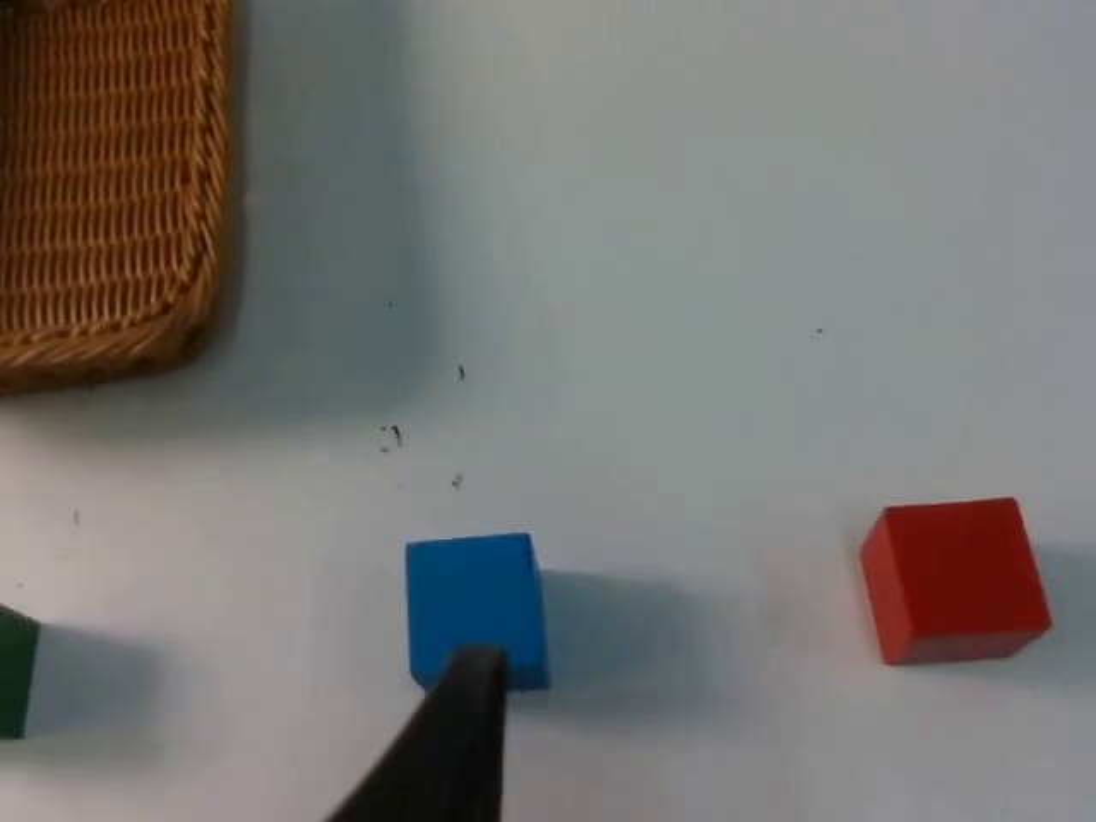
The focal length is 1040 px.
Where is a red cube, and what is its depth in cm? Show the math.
Location: (949, 565)
Opposite edges: (867, 588), (1036, 574)
Apparent size = √((1036 − 867)² + (588 − 574)²) = 170 px
Real size ≈ 6.2 cm
Distance from the camera = focal length × real size ÷ apparent size = 1040 × 6.2 ÷ 170 = 37.9 cm
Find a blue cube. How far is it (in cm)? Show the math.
Location: (473, 586)
Opposite edges: (407, 617), (542, 610)
Apparent size = √((542 − 407)² + (617 − 610)²) = 135 px
Real size ≈ 5.0 cm
Distance from the camera = focal length × real size ÷ apparent size = 1040 × 5.0 ÷ 135 = 38.5 cm
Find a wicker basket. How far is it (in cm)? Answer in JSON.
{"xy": [112, 84], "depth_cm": 57.1}
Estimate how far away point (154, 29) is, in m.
0.586
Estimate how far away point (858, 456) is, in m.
0.452
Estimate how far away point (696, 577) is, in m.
0.435
